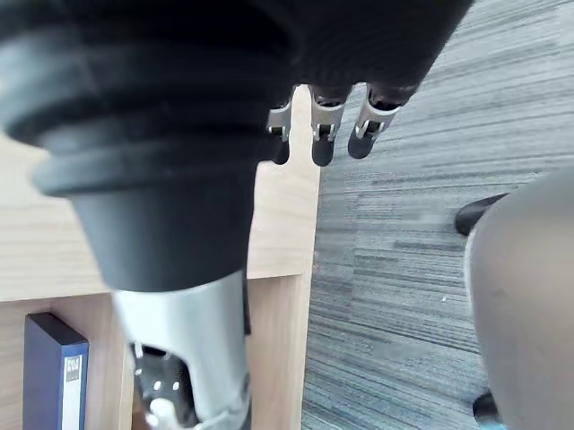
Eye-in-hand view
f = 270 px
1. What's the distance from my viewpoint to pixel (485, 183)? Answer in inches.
19.5
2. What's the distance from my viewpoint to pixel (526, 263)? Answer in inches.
5.9
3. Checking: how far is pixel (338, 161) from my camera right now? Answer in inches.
27.1
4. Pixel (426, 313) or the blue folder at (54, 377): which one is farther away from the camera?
pixel (426, 313)
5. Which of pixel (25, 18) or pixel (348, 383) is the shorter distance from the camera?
pixel (25, 18)
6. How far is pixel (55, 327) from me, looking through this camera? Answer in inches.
18.7
